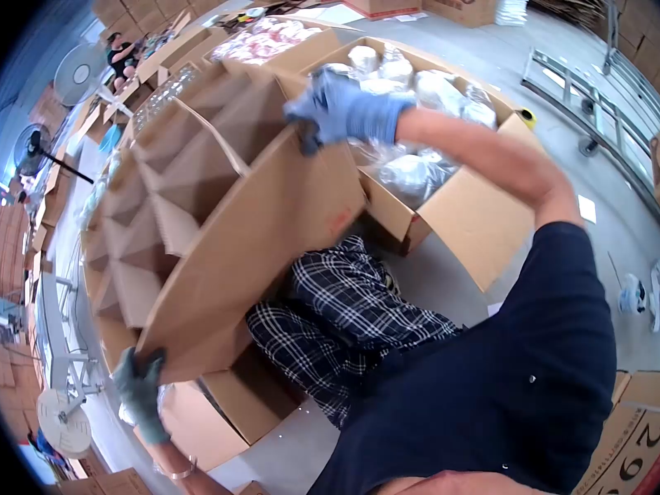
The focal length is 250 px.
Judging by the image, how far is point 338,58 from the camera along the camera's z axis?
29.39 inches

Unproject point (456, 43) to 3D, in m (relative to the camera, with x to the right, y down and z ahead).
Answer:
(0.910, -1.543, 1.248)

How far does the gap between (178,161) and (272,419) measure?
68.0 cm

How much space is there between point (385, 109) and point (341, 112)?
47 mm

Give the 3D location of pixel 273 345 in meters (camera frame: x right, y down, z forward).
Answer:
(-0.108, 0.181, 0.440)

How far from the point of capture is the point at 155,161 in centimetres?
39.8

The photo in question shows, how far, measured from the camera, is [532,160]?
0.624ft

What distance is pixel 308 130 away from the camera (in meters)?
0.28

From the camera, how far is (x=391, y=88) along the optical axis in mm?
697

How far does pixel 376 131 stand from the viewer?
23.6 cm

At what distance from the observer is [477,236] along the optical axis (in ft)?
1.84

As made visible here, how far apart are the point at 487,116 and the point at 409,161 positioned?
0.33m

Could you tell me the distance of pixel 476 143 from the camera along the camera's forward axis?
0.21 metres

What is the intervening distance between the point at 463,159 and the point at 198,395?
718 millimetres

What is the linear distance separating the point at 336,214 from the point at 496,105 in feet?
2.04

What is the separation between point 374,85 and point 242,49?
89.9 cm

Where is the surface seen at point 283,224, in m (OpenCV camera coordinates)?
(-0.073, -0.036, 0.392)

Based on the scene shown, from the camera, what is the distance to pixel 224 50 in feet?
3.38
